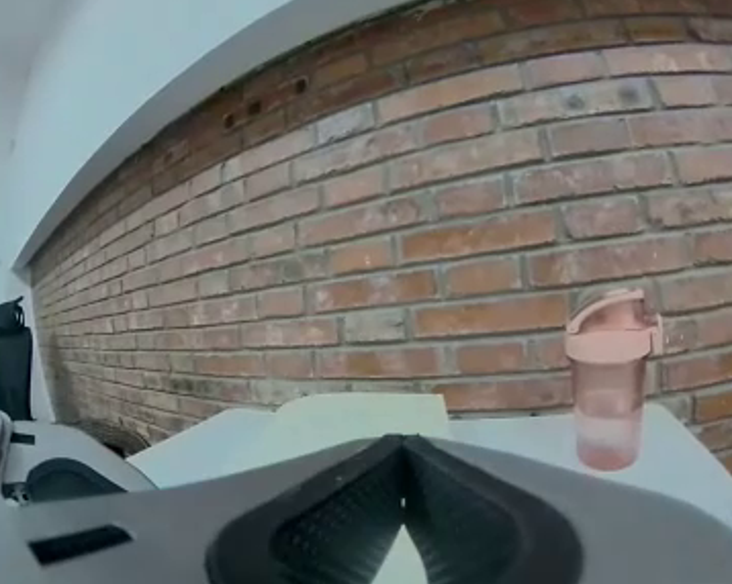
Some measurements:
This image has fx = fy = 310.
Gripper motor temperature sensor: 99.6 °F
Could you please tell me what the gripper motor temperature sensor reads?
99.6 °F
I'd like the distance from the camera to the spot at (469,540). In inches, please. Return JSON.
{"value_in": 2.6}
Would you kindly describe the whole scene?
A white tabletop stands in front of a wall, with a pale, flat sheet-like item lying on it and a translucent pink bottle to the right. The dark tips of a gripper reach in from the bottom of the view. A black item is partly visible at the left edge, and a white surface curves across the upper left.
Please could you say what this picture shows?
A gripper faces a white table holding a pink bottle and a pale, flat item, with a brick wall behind.
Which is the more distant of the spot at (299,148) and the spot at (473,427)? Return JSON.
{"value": "spot at (299,148)"}
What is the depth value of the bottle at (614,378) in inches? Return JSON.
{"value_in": 9.2}
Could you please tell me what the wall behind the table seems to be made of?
Brick and mortar
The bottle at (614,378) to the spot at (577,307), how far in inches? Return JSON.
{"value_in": 6.0}
